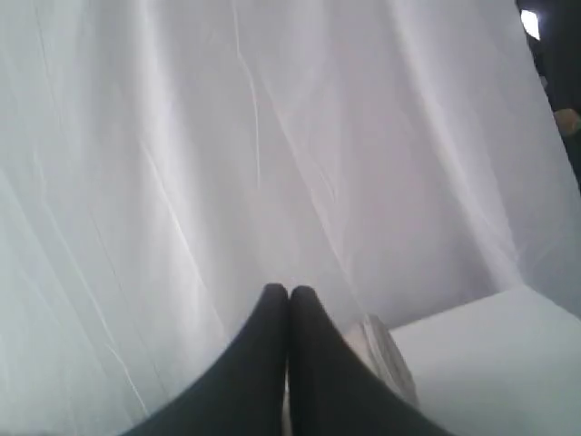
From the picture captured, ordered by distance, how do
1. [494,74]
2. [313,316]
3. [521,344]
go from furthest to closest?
[494,74] → [521,344] → [313,316]

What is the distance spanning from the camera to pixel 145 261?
80.1cm

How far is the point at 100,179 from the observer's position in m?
0.785

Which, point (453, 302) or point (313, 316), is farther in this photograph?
point (453, 302)

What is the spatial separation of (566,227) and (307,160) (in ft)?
1.439

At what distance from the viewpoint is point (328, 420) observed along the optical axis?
63mm

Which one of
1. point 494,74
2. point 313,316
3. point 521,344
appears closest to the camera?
point 313,316

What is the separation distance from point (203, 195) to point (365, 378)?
2.364ft

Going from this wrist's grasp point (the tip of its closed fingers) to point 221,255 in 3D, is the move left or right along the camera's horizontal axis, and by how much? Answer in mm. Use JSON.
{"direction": "left", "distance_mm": 120}

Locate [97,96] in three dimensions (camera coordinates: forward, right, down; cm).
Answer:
(77.0, -32.8, -17.5)

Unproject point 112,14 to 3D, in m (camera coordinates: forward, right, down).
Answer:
(0.752, -0.296, -0.307)

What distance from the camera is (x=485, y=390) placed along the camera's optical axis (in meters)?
0.503

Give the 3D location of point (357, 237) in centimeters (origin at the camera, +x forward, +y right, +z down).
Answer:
(77.6, 11.7, 6.6)

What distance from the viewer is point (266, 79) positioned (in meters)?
0.758

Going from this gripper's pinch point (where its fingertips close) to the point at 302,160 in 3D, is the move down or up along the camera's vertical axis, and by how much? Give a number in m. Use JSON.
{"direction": "up", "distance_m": 0.099}

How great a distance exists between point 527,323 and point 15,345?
2.826ft

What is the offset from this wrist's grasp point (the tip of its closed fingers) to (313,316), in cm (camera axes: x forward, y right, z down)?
(-2.2, 0.6, -0.6)

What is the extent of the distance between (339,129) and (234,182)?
7.94 inches

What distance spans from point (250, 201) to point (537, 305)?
0.466 metres

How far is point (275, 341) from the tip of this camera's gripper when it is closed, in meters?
0.033

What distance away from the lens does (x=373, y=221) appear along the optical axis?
774 millimetres

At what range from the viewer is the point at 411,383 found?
40.6 centimetres

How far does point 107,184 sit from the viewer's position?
78.6 cm

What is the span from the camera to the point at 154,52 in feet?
2.491

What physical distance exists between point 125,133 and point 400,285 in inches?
21.43

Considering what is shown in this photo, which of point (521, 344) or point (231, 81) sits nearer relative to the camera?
point (521, 344)
